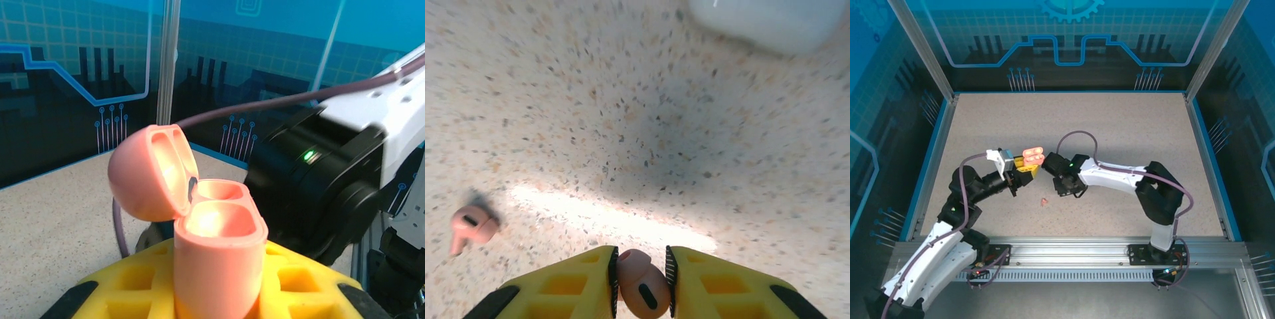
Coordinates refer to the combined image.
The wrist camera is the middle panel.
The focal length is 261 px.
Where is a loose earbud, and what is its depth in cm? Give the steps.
Location: (470, 228)
Opposite edges: (462, 208), (476, 242)
Span in pixels = √((476 - 462)² + (242 - 208)²) = 37 px
Real span ≈ 1.9 cm
Distance from the camera = focal length × real span / span in pixels = 261 × 1.9 / 37 = 13.4 cm
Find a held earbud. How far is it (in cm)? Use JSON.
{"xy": [638, 285], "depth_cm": 8.0}
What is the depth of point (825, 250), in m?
0.133
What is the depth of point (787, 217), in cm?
13.1
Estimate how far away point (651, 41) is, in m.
0.117
